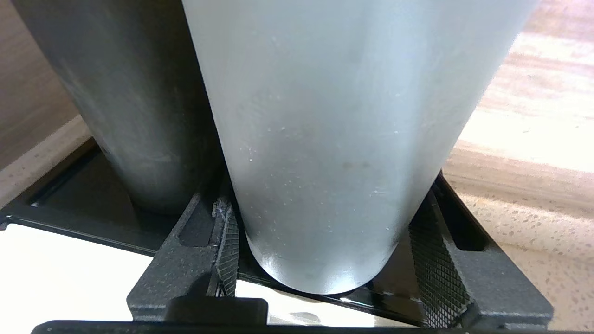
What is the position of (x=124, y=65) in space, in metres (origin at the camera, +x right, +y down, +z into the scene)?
(-0.052, -0.032, 0.090)

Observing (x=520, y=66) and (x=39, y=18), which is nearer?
(x=39, y=18)

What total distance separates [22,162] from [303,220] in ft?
0.714

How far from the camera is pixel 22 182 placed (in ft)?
0.623

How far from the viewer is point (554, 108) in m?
0.165

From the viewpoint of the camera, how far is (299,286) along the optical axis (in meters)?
0.112

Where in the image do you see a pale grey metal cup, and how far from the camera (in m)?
(320, 149), 0.063 m

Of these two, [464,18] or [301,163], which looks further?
[301,163]

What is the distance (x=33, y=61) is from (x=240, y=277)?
20.3 cm

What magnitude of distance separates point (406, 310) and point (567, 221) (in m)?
0.161

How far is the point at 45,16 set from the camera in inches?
3.30

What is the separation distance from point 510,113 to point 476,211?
7.3cm

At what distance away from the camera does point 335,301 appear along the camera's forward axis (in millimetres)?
119

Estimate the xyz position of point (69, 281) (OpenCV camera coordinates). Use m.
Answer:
(-0.090, 0.044, 0.119)

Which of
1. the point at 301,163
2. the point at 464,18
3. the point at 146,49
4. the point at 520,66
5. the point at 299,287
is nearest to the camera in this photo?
the point at 464,18

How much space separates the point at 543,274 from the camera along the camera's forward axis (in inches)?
8.11

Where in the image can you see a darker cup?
[135, 102]

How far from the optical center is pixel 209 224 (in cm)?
9.4

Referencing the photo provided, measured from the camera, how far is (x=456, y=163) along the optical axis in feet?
0.659
